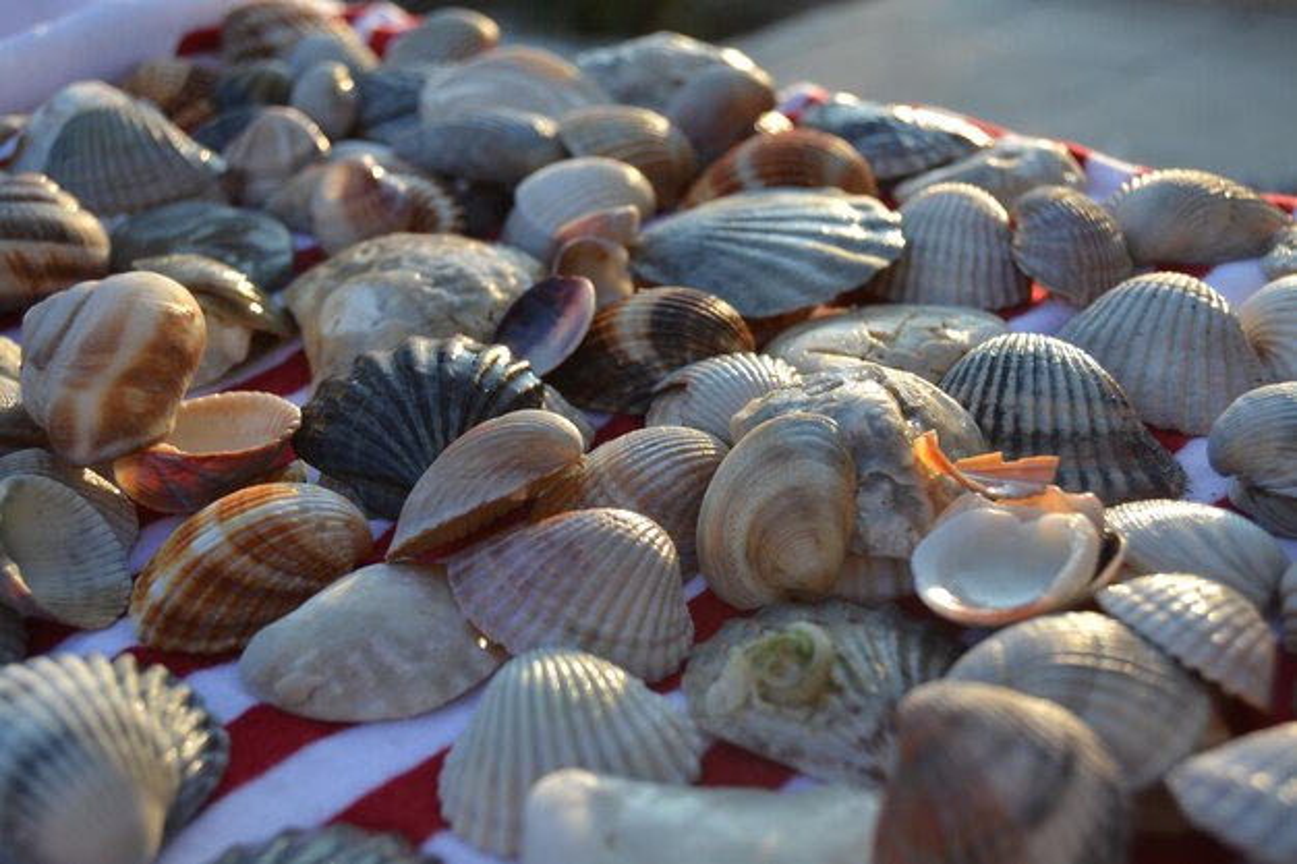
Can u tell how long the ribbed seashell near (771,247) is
Roughly 54 mm.
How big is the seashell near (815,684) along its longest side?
close to 37 mm
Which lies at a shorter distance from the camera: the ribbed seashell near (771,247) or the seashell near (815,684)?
Going with the seashell.
